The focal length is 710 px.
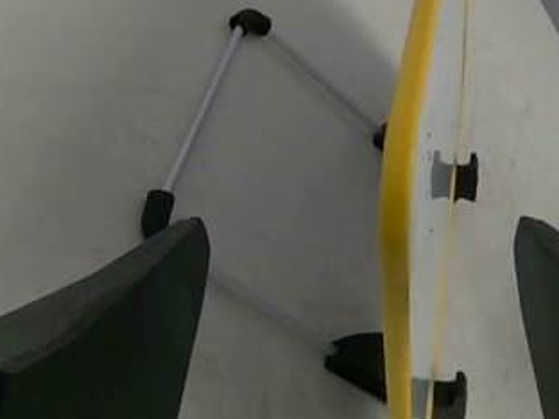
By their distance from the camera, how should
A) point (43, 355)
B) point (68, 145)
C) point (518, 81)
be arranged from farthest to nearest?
point (518, 81)
point (68, 145)
point (43, 355)

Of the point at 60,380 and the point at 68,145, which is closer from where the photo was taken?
the point at 60,380

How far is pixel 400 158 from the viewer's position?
132 millimetres

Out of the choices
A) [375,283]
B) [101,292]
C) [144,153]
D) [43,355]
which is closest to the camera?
[43,355]

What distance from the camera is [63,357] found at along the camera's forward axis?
8.8cm

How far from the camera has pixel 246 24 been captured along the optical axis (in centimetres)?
37.1

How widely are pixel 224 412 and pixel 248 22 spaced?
7.89 inches

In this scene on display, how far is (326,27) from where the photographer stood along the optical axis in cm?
43.1

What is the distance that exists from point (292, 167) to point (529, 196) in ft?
0.847

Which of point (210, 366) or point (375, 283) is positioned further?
point (375, 283)

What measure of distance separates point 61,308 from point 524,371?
0.380 meters

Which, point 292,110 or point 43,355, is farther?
point 292,110

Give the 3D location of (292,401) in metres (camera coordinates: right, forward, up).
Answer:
(0.006, 0.299, -0.079)

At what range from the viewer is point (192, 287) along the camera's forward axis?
14.7 centimetres

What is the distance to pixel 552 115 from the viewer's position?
0.646 m

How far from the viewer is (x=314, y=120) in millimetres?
386

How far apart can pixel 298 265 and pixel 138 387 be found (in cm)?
22.1

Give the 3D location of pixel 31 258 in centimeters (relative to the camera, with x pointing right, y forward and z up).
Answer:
(-8.3, 25.0, -1.6)

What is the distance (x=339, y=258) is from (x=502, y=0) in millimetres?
448

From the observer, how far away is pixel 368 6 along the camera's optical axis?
1.571 ft

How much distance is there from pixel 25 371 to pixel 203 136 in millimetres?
251

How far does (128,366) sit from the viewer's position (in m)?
0.110

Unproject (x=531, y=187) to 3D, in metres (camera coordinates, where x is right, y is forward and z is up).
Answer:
(0.201, 0.543, 0.018)
